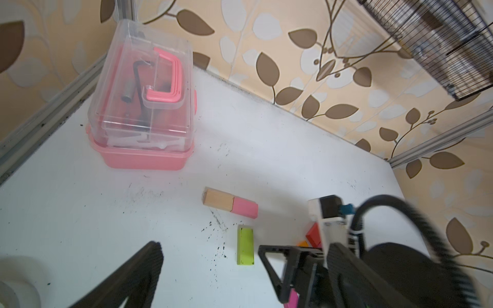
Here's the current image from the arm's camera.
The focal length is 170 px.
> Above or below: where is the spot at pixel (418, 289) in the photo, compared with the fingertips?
below
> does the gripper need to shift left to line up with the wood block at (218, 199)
yes
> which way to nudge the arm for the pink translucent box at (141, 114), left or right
left
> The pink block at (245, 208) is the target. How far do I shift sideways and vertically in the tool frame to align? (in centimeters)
0.1 cm left / 17.8 cm down
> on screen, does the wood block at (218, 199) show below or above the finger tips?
above
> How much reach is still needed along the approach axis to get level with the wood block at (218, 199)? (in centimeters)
21.5 cm
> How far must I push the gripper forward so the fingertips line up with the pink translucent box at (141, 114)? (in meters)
0.205 m
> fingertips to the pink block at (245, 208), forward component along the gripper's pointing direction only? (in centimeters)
21.9 cm
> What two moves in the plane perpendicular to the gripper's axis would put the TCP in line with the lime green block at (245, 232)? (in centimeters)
0.1 cm left / 20.3 cm down
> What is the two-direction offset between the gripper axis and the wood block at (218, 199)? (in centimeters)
5.7 cm left / 15.3 cm down
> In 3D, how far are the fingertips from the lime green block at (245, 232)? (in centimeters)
27.1 cm
